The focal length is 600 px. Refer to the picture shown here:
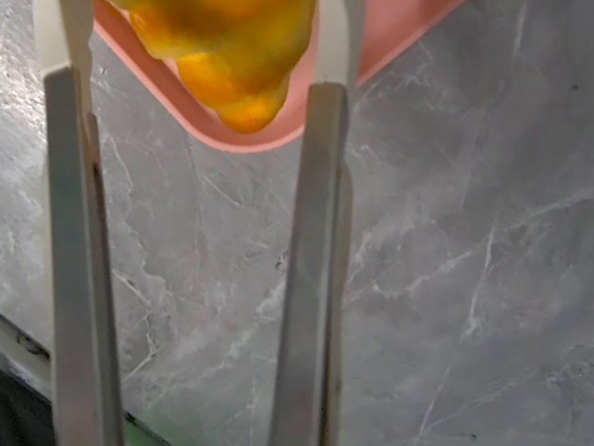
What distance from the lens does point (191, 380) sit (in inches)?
12.23

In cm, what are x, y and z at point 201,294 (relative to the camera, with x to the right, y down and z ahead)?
(-4.6, 3.0, 28.3)

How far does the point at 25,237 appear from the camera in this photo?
9.67 inches

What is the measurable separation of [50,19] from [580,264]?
30.0cm

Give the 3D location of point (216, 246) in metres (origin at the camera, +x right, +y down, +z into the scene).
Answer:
(-0.037, 0.009, 0.271)

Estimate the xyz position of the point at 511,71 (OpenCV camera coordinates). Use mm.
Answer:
(86, -60, 262)

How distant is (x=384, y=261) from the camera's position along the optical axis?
0.30 m

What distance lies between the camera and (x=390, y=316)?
31.9 centimetres

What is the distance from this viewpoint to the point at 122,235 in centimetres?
25.7

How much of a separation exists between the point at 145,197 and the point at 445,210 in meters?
0.14

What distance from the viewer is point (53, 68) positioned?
0.288 feet

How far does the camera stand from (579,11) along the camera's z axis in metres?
0.26

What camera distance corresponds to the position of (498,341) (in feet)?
1.14

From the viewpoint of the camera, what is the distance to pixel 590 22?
0.26 meters
